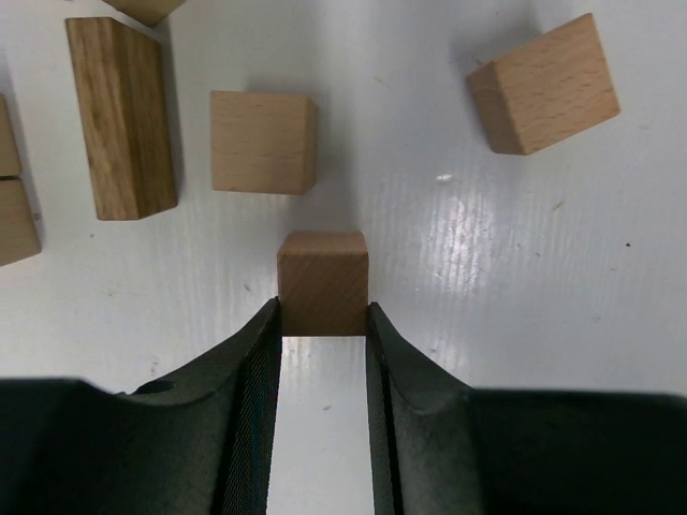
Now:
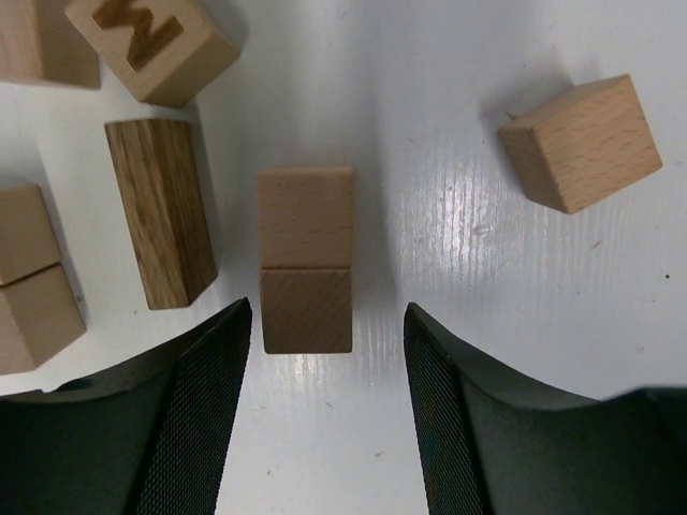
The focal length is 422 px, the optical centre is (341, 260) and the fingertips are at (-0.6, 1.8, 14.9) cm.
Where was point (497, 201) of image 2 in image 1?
[462, 151]
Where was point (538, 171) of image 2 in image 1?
[498, 111]
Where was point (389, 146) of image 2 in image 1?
[356, 84]
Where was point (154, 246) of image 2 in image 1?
[106, 151]
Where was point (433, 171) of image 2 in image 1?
[399, 115]
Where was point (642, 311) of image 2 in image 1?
[601, 279]
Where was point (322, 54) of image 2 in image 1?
out of view
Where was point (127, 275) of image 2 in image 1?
[85, 195]
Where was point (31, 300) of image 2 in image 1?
out of view
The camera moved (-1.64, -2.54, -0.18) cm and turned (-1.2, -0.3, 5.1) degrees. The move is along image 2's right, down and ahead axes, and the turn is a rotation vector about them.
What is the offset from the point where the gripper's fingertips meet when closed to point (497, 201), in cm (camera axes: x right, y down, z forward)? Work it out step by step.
Match in image 1: (462, 151)
Lens distortion: small
Corrected for the turn = (462, 151) rotated by (1.2, 0.3, -5.1) degrees = (454, 131)
Disparity in y = 131 - 201 = -70 px
Pixels from centre = 131 - 260 = -129 px
Depth = (focal length · move down - pixels from centre · move ahead) / disparity = (422 · (-2.54) - (-129) · (-0.18)) / (-70) = (-1071.88 - 23.22) / (-70) = -1095.1 / (-70) = 15.6 cm
Right of the camera = (x - centre x) · depth / focal length = (497 - 341) · 15.6 / 422 = 5.8 cm
Down from the camera = (y - centre y) · depth / focal length = (201 - 260) · 15.6 / 422 = -2.2 cm
From the fingertips = (right, down, depth) - fingertips = (5.8, -2.2, 15.6) - (-0.6, 1.8, 14.9) = (6.4, -4.0, 0.7) cm
Is that point where the fingertips would close? no
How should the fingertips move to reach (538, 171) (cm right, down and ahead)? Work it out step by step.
Match in image 1: (498, 111)
Lens distortion: small
Corrected for the turn = (498, 111) rotated by (1.2, 0.3, -5.1) degrees = (487, 87)
Disparity in y = 87 - 171 = -84 px
Pixels from centre = 87 - 260 = -173 px
Depth = (focal length · move down - pixels from centre · move ahead) / disparity = (422 · (-2.54) - (-173) · (-0.18)) / (-84) = (-1071.88 - 31.14) / (-84) = -1103.02 / (-84) = 13.1 cm
Right of the camera = (x - centre x) · depth / focal length = (538 - 341) · 13.1 / 422 = 6.1 cm
Down from the camera = (y - centre y) · depth / focal length = (171 - 260) · 13.1 / 422 = -2.8 cm
From the fingertips = (right, down, depth) - fingertips = (6.1, -2.8, 13.1) - (-0.6, 1.8, 14.9) = (6.7, -4.6, -1.8) cm
Is that point where the fingertips would close? no
